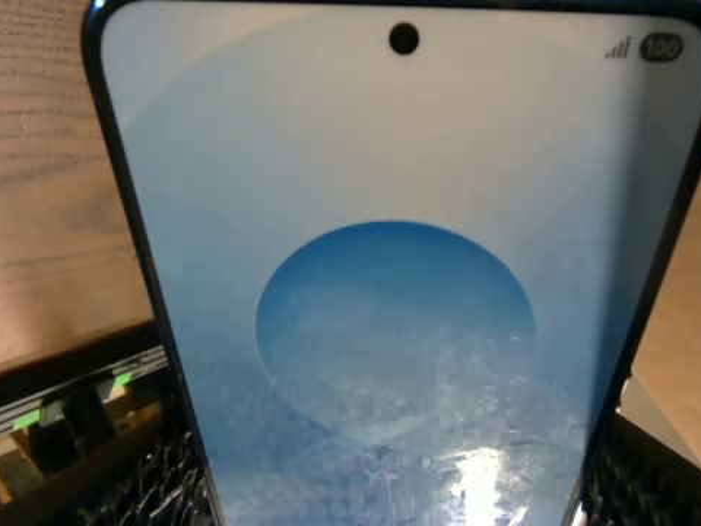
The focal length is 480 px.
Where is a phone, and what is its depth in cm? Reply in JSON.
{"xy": [408, 167], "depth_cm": 6.6}
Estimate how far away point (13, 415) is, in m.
0.32
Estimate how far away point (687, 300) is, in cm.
79.2
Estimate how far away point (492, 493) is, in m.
0.10
